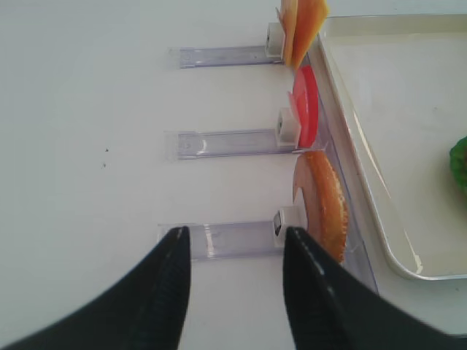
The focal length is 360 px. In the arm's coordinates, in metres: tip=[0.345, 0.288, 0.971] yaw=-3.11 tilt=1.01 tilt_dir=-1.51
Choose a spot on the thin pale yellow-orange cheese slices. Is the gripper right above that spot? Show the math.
Thin pale yellow-orange cheese slices: at (303, 22)
Spot straight below the gripper: (244, 345)
Gap right in the picture ~ 0.078 m
Gap up in the picture ~ 0.331 m
Picture right, in the arm's axes = (cos(yaw), sin(yaw)) = (cos(-3.11), sin(-3.11)) = (-1.000, -0.032)
Picture up, in the arm's axes = (-sin(yaw), cos(yaw)) = (0.032, -1.000)
Move = gap right * picture right + gap up * picture up = 0.078 * (-1.000, -0.032) + 0.331 * (0.032, -1.000) = (-0.067, -0.333) m
New position = tip + move = (0.345, 0.288) + (-0.067, -0.333) = (0.278, -0.045) m
Length of the move = sqrt((-0.067)**2 + (-0.333)**2) = 0.340 m
Lined up (within 0.02 m)? 0.340 >= 0.02, so no
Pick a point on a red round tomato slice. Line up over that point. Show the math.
Red round tomato slice: at (306, 106)
Spot straight below the gripper: (244, 345)
Gap right in the picture ~ 0.064 m
Gap up in the picture ~ 0.190 m
Picture right, in the arm's axes = (cos(yaw), sin(yaw)) = (cos(-3.11), sin(-3.11)) = (-1.000, -0.032)
Picture up, in the arm's axes = (-sin(yaw), cos(yaw)) = (0.032, -1.000)
Move = gap right * picture right + gap up * picture up = 0.064 * (-1.000, -0.032) + 0.190 * (0.032, -1.000) = (-0.058, -0.192) m
New position = tip + move = (0.345, 0.288) + (-0.058, -0.192) = (0.287, 0.096) m
Length of the move = sqrt((-0.058)**2 + (-0.192)**2) = 0.201 m
Lined up already (within 0.02 m)? 0.201 >= 0.02, so no
